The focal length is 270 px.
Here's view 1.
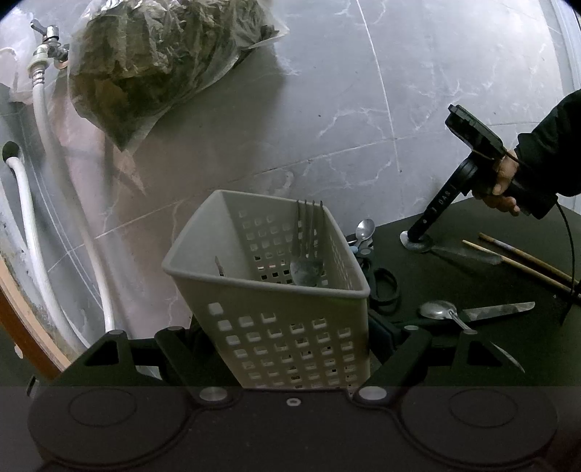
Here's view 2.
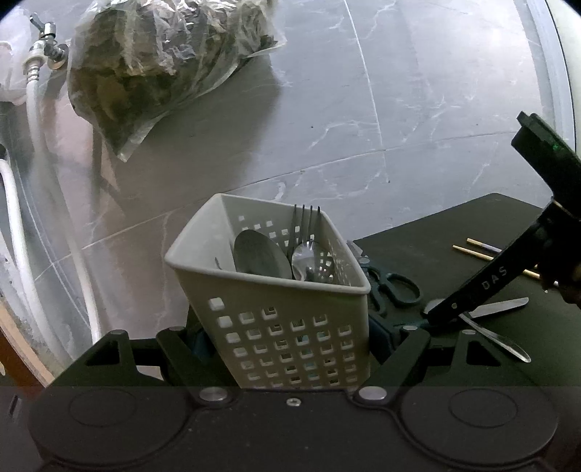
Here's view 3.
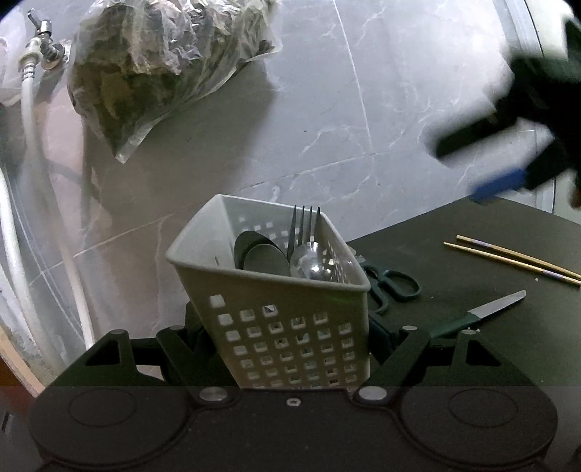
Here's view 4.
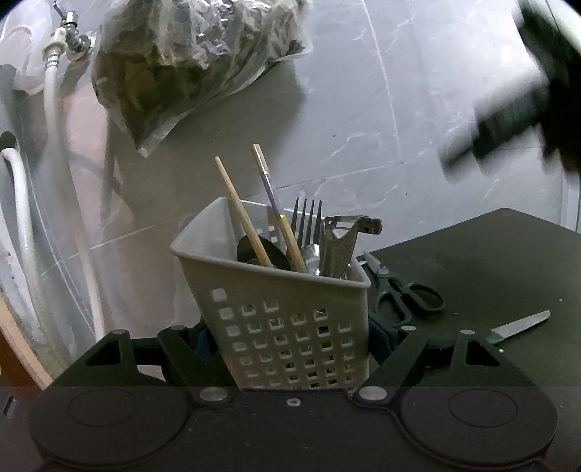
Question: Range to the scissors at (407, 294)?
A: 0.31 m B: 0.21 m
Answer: A

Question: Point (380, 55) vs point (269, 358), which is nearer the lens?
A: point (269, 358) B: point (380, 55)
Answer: A

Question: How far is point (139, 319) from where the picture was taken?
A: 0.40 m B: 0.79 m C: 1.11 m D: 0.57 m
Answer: A

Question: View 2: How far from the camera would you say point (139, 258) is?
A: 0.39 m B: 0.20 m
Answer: A

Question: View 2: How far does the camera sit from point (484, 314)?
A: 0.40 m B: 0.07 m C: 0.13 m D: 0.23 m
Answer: D

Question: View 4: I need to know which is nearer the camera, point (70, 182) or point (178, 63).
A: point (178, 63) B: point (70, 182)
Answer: A

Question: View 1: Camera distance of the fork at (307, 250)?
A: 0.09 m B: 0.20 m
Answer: B

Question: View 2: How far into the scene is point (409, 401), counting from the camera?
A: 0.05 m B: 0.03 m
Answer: A

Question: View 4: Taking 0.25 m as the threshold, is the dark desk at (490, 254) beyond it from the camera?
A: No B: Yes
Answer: B

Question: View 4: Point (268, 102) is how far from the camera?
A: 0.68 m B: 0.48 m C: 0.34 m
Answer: C

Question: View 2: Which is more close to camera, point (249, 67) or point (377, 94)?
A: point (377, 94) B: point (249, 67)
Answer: B

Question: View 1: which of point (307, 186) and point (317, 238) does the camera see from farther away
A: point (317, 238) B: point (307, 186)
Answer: B

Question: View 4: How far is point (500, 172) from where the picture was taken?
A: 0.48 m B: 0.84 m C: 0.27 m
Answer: A

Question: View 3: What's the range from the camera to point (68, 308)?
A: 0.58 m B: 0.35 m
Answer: B

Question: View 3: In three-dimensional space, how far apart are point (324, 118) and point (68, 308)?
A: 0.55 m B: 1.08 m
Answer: A

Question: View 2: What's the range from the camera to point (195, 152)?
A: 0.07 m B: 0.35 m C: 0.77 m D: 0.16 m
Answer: B

